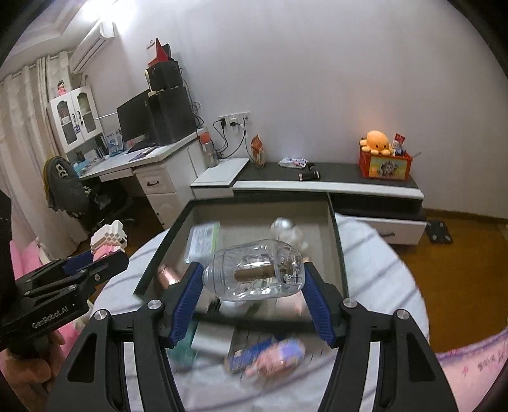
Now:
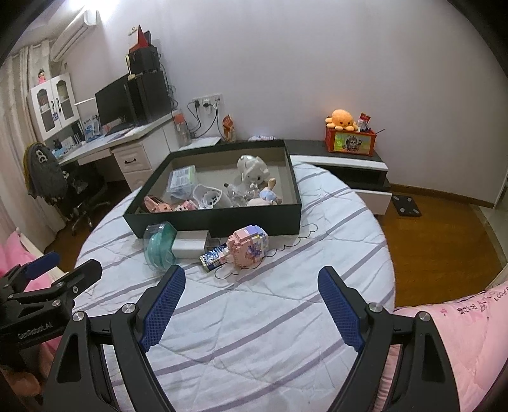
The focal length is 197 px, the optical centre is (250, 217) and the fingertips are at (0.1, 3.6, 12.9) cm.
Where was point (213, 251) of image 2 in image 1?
[239, 356]
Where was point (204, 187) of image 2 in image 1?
[230, 259]
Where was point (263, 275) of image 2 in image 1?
[295, 384]
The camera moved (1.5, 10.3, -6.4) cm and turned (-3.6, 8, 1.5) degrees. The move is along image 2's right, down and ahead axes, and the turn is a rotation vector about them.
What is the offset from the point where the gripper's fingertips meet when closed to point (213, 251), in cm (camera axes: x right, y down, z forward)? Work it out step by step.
Match in image 1: (239, 356)
Lens distortion: too large to triangulate
Depth by eye ~ 25.6 cm
Right of the camera = (x - centre x) * depth / focal length = (213 - 250) * 25.6 / 197 = -4.8 cm
Down from the camera = (y - centre y) * depth / focal length = (251 - 217) * 25.6 / 197 = 4.4 cm
Offset = (right, down, depth) - fingertips = (-4.8, 4.4, 25.6) - (0.1, 3.6, 12.9) = (-4.9, 0.8, 12.7) cm
Between the fingers? no
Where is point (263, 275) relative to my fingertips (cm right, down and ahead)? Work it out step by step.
Match in image 1: (295, 384)
Lens distortion: too large to triangulate
Depth by eye ~ 23.2 cm
Right of the camera ~ 1.6 cm
Down from the camera ~ 7.1 cm
Offset = (right, down, depth) - fingertips = (1.6, 7.1, 23.2) - (0.1, 3.6, 12.9) = (1.5, 3.5, 10.3) cm
Between the fingers? no
